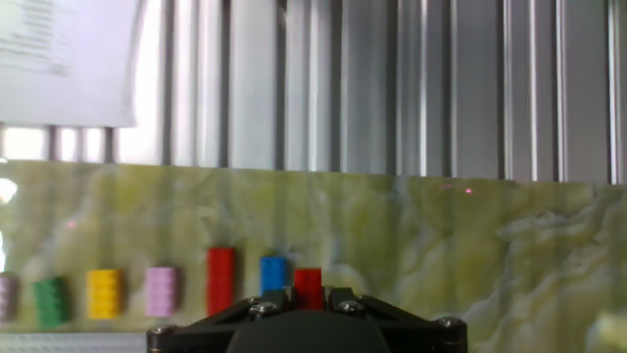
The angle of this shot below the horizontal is 87°.
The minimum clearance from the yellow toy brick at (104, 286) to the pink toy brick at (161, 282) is 0.018 metres.
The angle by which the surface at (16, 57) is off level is 1°.
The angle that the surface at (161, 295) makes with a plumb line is 86°.
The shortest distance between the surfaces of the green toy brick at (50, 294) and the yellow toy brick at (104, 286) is 0.019 metres.
